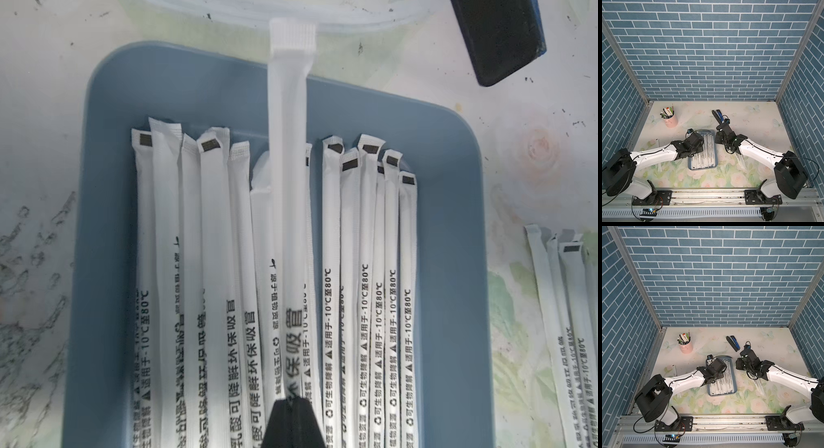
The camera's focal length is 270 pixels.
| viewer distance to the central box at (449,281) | 6.3 inches |
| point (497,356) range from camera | 7.7 inches |
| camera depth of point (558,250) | 9.1 inches |
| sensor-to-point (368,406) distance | 5.9 inches |
